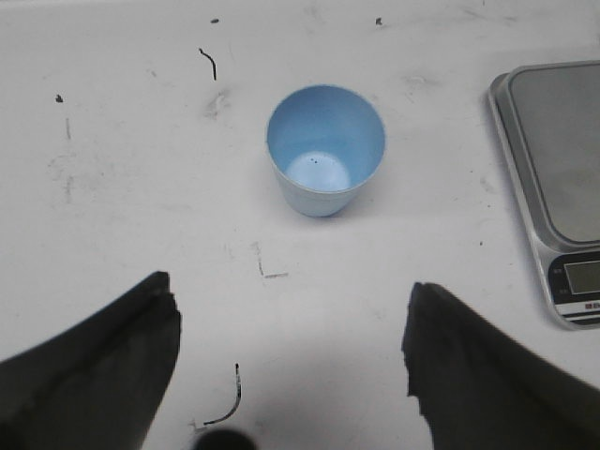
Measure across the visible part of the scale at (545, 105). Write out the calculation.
True size ~ 17.5 cm
Edges: (544, 65), (544, 292)
Size in pixels = 292 - 65 = 227 px
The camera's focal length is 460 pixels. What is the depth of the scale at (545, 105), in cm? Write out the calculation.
Distance = focal length * true size / size in pixels = 460 * 17.5 / 227 = 35.5 cm
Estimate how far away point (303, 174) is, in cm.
36.7
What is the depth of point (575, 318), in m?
0.32
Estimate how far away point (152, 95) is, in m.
0.38
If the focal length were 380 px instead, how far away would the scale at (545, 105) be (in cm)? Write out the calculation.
Distance = focal length * true size / size in pixels = 380 * 17.5 / 227 = 29.3 cm
